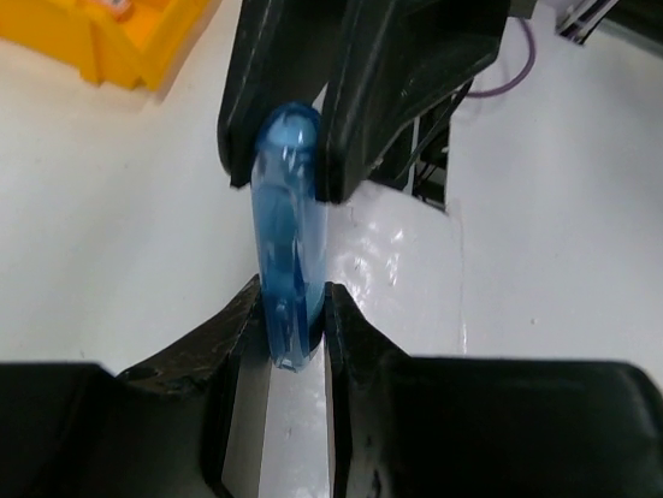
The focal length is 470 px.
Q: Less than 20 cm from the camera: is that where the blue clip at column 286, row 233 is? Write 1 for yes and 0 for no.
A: 1
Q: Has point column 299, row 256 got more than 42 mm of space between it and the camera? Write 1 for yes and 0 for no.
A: 1
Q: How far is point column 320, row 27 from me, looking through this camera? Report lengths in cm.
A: 9.8
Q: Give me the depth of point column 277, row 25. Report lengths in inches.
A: 3.1
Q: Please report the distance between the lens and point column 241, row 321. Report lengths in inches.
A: 4.1
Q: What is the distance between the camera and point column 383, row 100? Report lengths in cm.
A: 8.4
